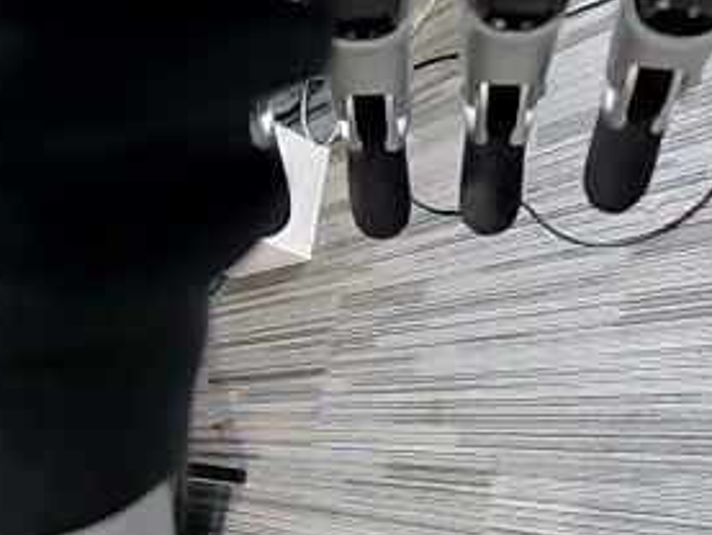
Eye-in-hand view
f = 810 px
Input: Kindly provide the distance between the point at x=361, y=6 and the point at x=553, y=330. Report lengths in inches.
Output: The point at x=361, y=6 and the point at x=553, y=330 sit about 31.6 in from each other.
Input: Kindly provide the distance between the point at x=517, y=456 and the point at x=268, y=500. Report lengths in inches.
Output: The point at x=517, y=456 and the point at x=268, y=500 sit about 18.5 in from each other.
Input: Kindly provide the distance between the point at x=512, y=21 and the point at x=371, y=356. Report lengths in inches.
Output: The point at x=512, y=21 and the point at x=371, y=356 sit about 38.6 in from each other.
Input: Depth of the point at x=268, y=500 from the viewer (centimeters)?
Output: The depth of the point at x=268, y=500 is 118.8 cm.
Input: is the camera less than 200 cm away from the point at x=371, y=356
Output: yes
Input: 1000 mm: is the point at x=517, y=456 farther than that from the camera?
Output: no
